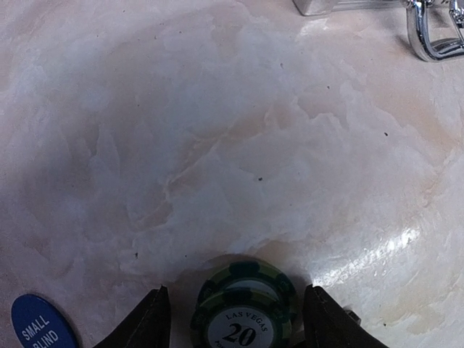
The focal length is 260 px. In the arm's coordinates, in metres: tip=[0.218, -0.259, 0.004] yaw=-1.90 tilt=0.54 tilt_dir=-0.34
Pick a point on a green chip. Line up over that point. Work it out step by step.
Green chip: pixel (235, 318)
Where the gripper would land: (236, 301)
Gap right in the image ≈ -0.001 m
Gap up in the image ≈ -0.001 m
Image right, in the arm's axes = (cos(yaw), sin(yaw)) = (cos(-1.90), sin(-1.90)) = (-0.323, -0.946)
Image up, in the arm's axes = (-sin(yaw), cos(yaw)) = (0.946, -0.323)
Move = gap right · image right + gap up · image up = -0.001 · (-0.323, -0.946) + (-0.001) · (0.946, -0.323) = (-0.001, 0.001) m
Target = tip + move = (0.218, -0.259) + (-0.001, 0.001) = (0.217, -0.258) m
Length of the move = √((-0.001)² + 0.001²) = 0.001 m
Already lined up (within 0.02 m)? 0.001 < 0.02, so yes
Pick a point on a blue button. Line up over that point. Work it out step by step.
Blue button: pixel (40, 326)
Where the gripper would land: (236, 301)
Gap right in the image ≈ -0.104 m
Gap up in the image ≈ -0.028 m
Image right, in the arm's axes = (cos(yaw), sin(yaw)) = (cos(-1.90), sin(-1.90)) = (-0.323, -0.946)
Image up, in the arm's axes = (-sin(yaw), cos(yaw)) = (0.946, -0.323)
Move = gap right · image right + gap up · image up = -0.104 · (-0.323, -0.946) + (-0.028) · (0.946, -0.323) = (0.007, 0.107) m
Target = tip + move = (0.218, -0.259) + (0.007, 0.107) = (0.225, -0.152) m
Length of the move = √(0.007² + 0.107²) = 0.107 m
Already lined up (within 0.02 m)? 0.107 ≥ 0.02, so no
